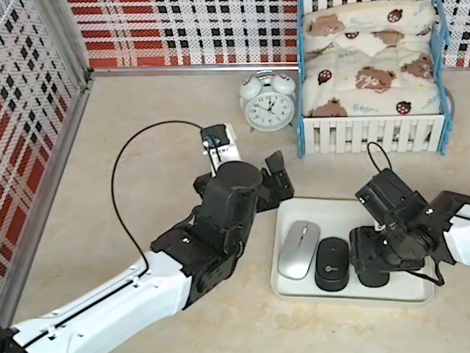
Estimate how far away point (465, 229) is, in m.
0.599
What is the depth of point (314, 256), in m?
0.920
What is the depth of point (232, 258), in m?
0.638
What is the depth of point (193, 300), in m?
0.608
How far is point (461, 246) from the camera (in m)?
0.608
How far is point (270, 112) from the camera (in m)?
1.084
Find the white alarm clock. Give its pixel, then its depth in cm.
(269, 100), 106.3 cm
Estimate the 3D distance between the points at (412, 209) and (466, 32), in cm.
64.3
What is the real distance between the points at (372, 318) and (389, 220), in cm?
25.1
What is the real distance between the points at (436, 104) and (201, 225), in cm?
59.7
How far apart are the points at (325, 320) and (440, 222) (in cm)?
35.5
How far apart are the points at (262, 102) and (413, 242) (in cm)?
50.4
